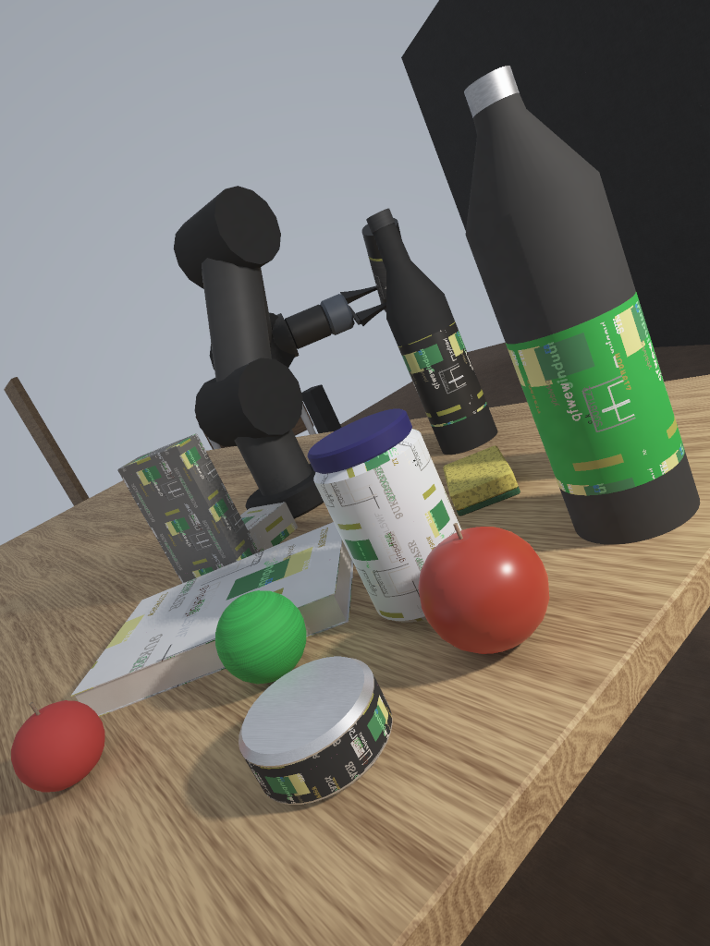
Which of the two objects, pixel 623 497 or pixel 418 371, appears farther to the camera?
pixel 418 371

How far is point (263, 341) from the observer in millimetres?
824

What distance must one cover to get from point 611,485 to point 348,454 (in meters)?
0.18

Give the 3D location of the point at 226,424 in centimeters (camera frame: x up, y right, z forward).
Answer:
(6.3, -16.7, 80.7)

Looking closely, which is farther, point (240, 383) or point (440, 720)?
point (240, 383)

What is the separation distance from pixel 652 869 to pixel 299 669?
0.95m

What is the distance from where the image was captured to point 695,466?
0.49 metres

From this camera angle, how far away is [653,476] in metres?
0.41

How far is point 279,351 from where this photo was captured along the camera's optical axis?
102.9cm

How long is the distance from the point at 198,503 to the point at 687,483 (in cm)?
45.7

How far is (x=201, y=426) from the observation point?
2.773 ft

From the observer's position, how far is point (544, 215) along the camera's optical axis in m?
0.36

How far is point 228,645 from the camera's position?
430 millimetres

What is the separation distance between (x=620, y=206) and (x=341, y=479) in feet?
12.20

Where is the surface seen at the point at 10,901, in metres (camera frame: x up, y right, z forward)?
(-0.248, -0.199, 0.358)

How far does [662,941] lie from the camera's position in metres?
0.90

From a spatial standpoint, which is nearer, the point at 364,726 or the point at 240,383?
the point at 364,726
